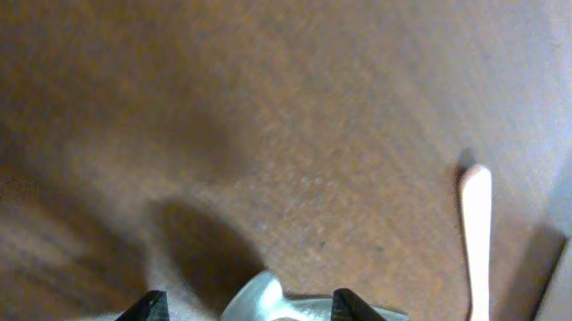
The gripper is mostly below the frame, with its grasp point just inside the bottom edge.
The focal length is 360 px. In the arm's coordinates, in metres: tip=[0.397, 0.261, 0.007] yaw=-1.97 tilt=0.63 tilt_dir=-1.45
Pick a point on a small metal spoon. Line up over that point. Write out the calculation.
Small metal spoon: pixel (259, 306)
Spot straight below the gripper: (215, 281)
Gap right in the image ≈ 0.016 m
Gap up in the image ≈ -0.013 m
Image right, in the arm's axes = (cos(yaw), sin(yaw)) = (cos(-1.97), sin(-1.97)) = (-0.389, -0.921)
Image up, in the arm's axes = (-sin(yaw), cos(yaw)) = (0.921, -0.389)
Move = gap right * image right + gap up * image up = 0.016 * (-0.389, -0.921) + (-0.013) * (0.921, -0.389) = (-0.018, -0.010) m
Target = tip + move = (0.397, 0.261) + (-0.018, -0.010) = (0.379, 0.251) m
Length of the move = sqrt((-0.018)^2 + (-0.010)^2) = 0.021 m
Lined up to begin with (within 0.02 m)? 0.021 >= 0.02, so no
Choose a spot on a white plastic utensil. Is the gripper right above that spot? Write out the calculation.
White plastic utensil: pixel (476, 180)
Spot straight below the gripper: (215, 281)
Gap right in the image ≈ 0.151 m
Gap up in the image ≈ 0.020 m
Image right, in the arm's axes = (cos(yaw), sin(yaw)) = (cos(-1.97), sin(-1.97)) = (-0.389, -0.921)
Image up, in the arm's axes = (-sin(yaw), cos(yaw)) = (0.921, -0.389)
Move = gap right * image right + gap up * image up = 0.151 * (-0.389, -0.921) + 0.020 * (0.921, -0.389) = (-0.040, -0.147) m
Target = tip + move = (0.397, 0.261) + (-0.040, -0.147) = (0.357, 0.114) m
Length of the move = sqrt((-0.040)^2 + (-0.147)^2) = 0.152 m
Lined up (within 0.02 m)? 0.152 >= 0.02, so no
